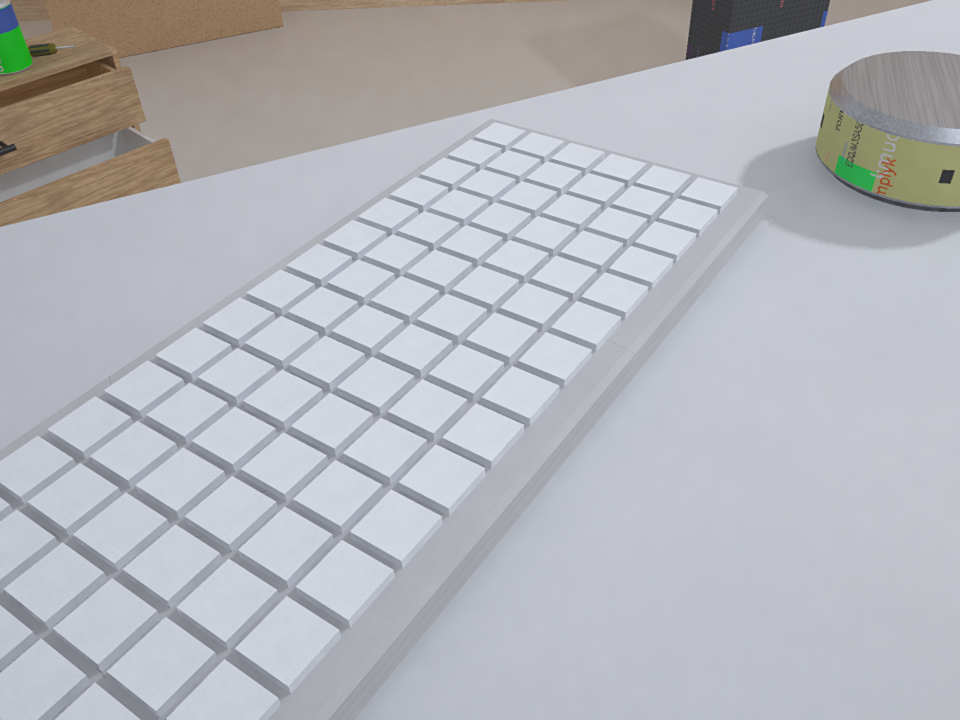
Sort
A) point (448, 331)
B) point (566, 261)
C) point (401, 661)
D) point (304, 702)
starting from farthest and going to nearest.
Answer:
point (566, 261)
point (448, 331)
point (401, 661)
point (304, 702)

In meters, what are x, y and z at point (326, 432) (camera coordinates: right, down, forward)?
(-0.042, 0.020, 0.240)

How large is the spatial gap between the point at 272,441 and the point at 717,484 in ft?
0.406

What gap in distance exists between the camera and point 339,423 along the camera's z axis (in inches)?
9.53

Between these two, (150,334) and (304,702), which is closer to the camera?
(304,702)

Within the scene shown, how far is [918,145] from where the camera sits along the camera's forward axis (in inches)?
13.00

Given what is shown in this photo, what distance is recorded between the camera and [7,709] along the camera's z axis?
18.1 cm

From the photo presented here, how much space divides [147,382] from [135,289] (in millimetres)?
80

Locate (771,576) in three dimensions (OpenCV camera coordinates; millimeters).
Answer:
(73, 54, 220)

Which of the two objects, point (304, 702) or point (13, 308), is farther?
point (13, 308)

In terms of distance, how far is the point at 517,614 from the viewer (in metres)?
0.214

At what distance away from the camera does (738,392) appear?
0.271 m

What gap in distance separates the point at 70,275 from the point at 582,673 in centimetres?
24.5

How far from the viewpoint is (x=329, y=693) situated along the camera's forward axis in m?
0.184

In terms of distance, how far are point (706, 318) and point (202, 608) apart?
0.615 feet

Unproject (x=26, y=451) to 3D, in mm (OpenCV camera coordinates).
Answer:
(-123, 25, 238)

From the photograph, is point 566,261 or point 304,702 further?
point 566,261

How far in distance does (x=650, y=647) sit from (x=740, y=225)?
17.3 centimetres

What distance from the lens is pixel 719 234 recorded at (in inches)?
12.37

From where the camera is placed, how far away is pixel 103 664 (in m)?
0.189

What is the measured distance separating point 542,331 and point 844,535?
104 millimetres

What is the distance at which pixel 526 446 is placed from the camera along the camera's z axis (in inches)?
9.34

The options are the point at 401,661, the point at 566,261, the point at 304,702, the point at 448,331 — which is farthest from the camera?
the point at 566,261
